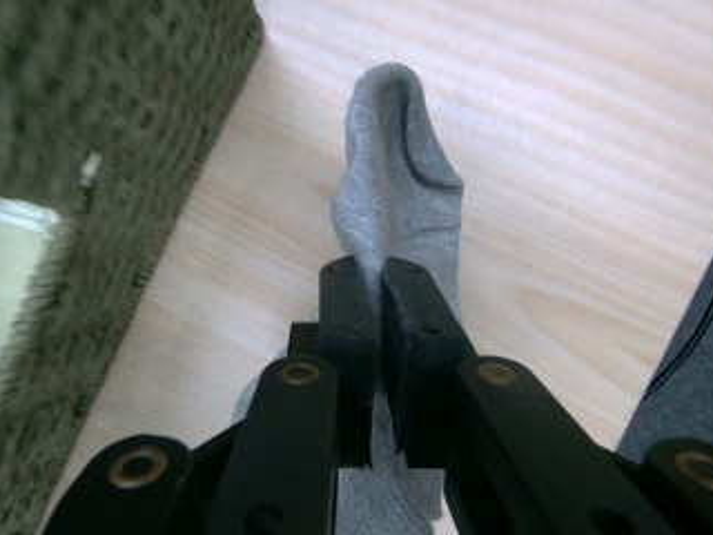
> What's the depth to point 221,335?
The distance from the camera to point 221,335 comes out to 19.0 centimetres.
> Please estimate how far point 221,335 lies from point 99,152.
A straight line from point 221,335 to point 99,152 would be 9.2 centimetres long.
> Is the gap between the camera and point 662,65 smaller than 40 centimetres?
yes
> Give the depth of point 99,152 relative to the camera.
The distance from the camera to point 99,152 comes out to 11.9 centimetres.
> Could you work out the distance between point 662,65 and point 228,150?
The 3D distance between point 662,65 and point 228,150 comes to 16.7 centimetres.
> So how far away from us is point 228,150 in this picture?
The camera depth at point 228,150 is 18.8 centimetres.
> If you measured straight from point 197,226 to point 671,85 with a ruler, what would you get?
Going straight from point 197,226 to point 671,85 covers 18.7 centimetres.
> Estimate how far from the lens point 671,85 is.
The z-distance from the camera to point 671,85 is 18.6 centimetres.
